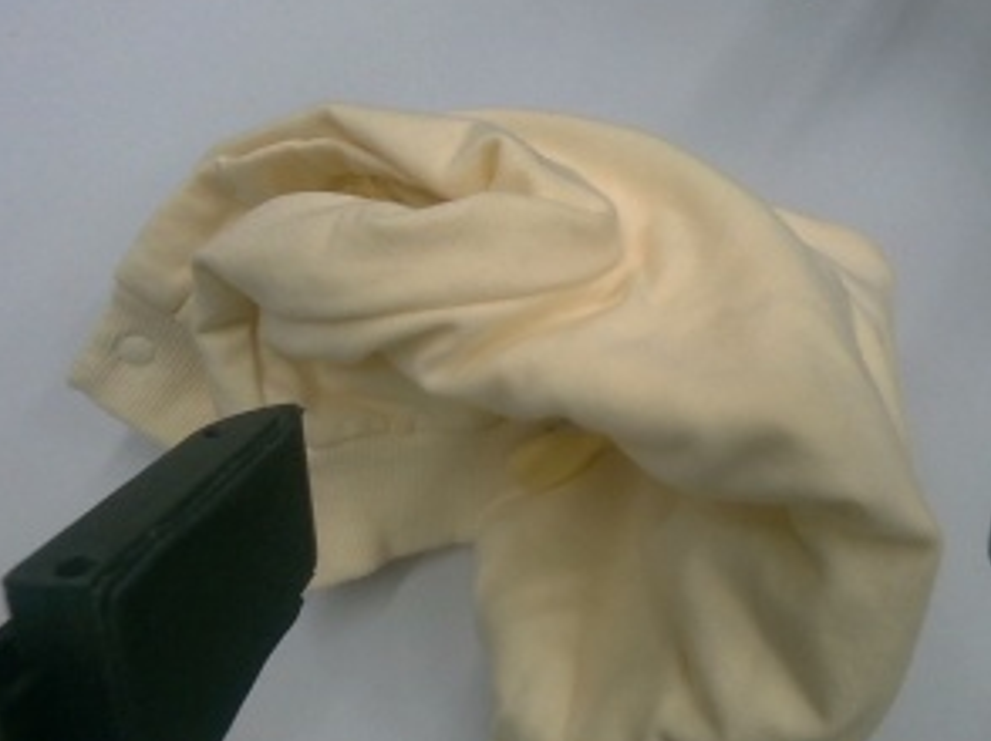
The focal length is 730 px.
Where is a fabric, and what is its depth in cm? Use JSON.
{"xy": [574, 345], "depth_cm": 13.5}
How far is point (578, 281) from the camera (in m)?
0.143
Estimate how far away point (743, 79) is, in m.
0.300
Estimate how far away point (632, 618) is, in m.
0.164
